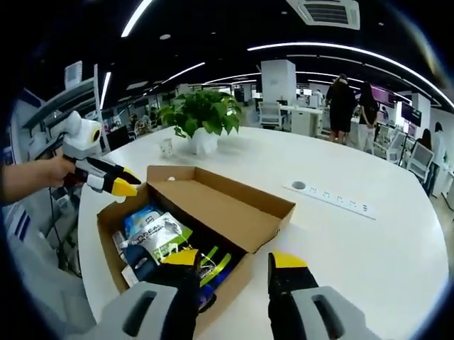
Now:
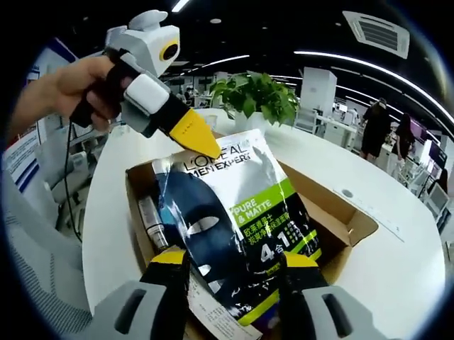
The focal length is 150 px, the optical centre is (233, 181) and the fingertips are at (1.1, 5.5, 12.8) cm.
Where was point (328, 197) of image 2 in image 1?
[262, 198]
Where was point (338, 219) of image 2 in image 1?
[276, 217]
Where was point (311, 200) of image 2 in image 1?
[250, 204]
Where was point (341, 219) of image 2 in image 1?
[280, 216]
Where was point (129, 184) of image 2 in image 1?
[100, 225]
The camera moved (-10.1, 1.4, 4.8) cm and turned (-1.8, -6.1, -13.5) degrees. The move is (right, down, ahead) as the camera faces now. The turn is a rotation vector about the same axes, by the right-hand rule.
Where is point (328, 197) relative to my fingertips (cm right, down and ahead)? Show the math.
In image 1: (262, 198)
Lens distortion: too large to triangulate
Depth by eye: about 25.4 cm
Right of the camera: about 19.0 cm
Down from the camera: about 3.0 cm
From the fingertips = (right, down, depth) - fingertips = (19.0, 3.0, 25.4) - (1.1, 5.5, 12.8) = (17.9, -2.5, 12.6) cm
Between the fingers? no
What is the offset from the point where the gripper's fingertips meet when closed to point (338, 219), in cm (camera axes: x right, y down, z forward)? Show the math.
In image 1: (276, 217)
Lens distortion: too large to triangulate
Depth by eye: about 23.3 cm
Right of the camera: about 20.3 cm
Down from the camera: about 7.4 cm
From the fingertips = (right, down, depth) - fingertips = (20.3, 7.4, 23.3) - (1.1, 5.5, 12.8) = (19.2, 1.9, 10.5) cm
Between the fingers? no
